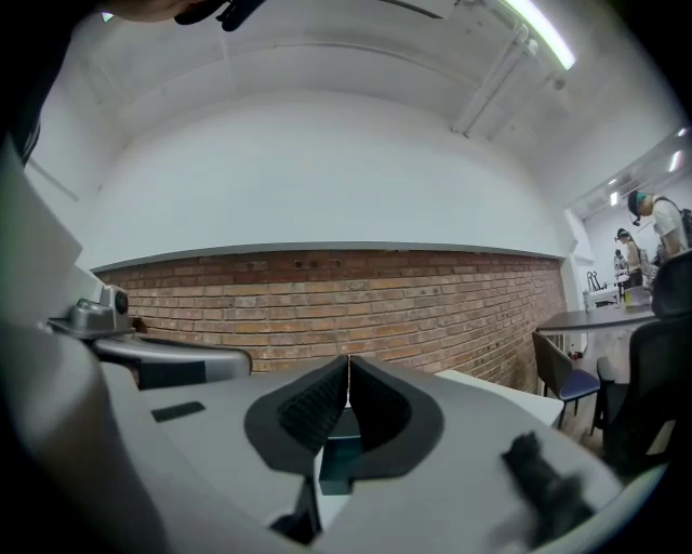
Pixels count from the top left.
The distance from the camera to point (434, 308) is 832 mm.
The distance from the camera to point (383, 229) is 736 mm.
The distance from the camera to point (439, 315) is 828 mm.
The distance from the camera to point (477, 153) is 1152 mm.
The distance from the camera to point (250, 188) is 690 mm.
